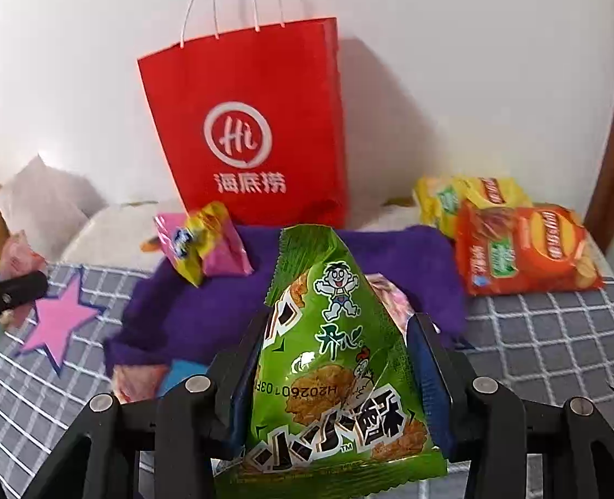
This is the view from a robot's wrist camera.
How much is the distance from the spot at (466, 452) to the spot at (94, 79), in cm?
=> About 66.5 cm, straight-line.
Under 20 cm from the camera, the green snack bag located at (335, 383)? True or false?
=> True
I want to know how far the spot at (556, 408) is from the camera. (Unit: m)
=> I'd say 0.062 m.
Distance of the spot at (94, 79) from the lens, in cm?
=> 45.1 cm from the camera.
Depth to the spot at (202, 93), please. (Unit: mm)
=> It's 336 mm away.
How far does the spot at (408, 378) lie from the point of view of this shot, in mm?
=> The depth is 89 mm.
